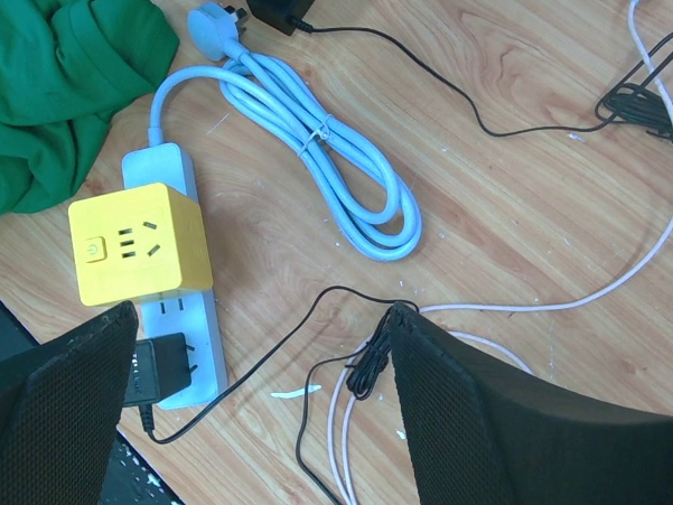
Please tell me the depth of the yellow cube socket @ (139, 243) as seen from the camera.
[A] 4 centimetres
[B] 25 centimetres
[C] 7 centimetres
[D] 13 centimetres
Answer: [B] 25 centimetres
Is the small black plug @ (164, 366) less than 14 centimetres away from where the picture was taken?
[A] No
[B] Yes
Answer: [A] No
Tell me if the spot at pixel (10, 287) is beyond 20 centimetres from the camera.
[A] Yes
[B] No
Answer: [A] Yes
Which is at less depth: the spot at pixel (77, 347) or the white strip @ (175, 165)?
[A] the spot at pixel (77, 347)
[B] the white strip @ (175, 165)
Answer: [A] the spot at pixel (77, 347)
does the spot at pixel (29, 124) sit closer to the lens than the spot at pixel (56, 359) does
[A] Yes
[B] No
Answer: [B] No
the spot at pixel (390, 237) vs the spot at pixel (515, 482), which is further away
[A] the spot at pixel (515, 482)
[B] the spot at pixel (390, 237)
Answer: [B] the spot at pixel (390, 237)
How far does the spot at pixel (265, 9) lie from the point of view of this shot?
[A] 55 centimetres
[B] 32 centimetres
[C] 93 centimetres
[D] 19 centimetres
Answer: [B] 32 centimetres
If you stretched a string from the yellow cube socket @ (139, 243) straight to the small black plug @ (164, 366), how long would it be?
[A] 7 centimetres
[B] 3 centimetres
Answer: [A] 7 centimetres
